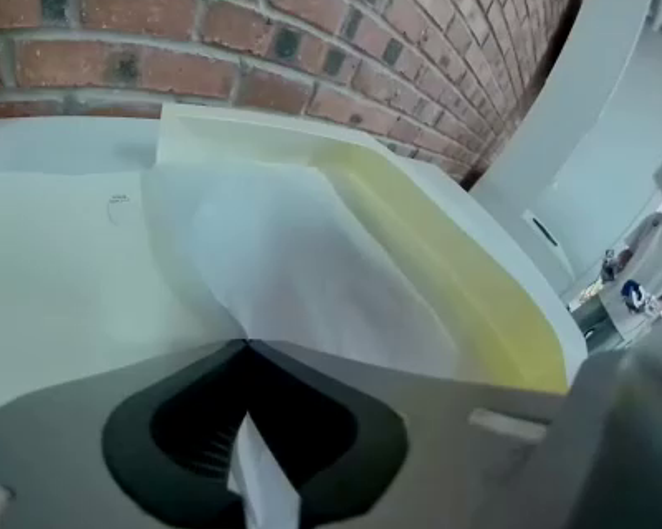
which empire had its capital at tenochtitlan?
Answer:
the aztec empire had its capital at tenochtitlan.
What distance is there between the point at (262, 53) and the point at (288, 266) (mm)?
Answer:
Around 253 mm
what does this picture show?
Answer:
a gripper's-eye view of a pale yellow tray-like container on a white surface beside a brick wall, with part of a room visible on the right.
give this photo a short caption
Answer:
gripper's view by a brick wall
280 mm: is the point at (220, 242) farther than that from the camera? (yes/no)
Answer:
No
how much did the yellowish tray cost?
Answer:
i can't tell what it cost from the photo.
